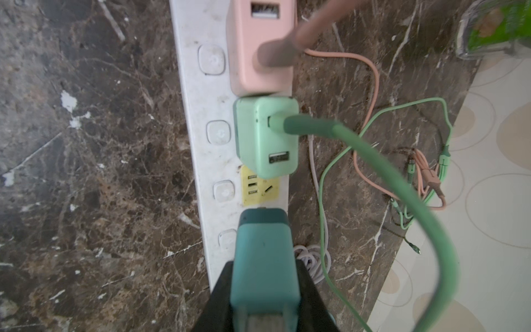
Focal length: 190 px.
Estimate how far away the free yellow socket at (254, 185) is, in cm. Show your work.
Real size ≈ 3.3 cm
Edge pixels: (241, 186), (279, 184)
Size in the image = √((279 - 241)² + (186 - 184)²) = 38 px
Distance = focal length × real size / size in the image = 190 × 3.3 / 38 = 16.5 cm
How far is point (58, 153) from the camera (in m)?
0.119
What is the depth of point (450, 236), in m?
0.343
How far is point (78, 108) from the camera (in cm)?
11.7
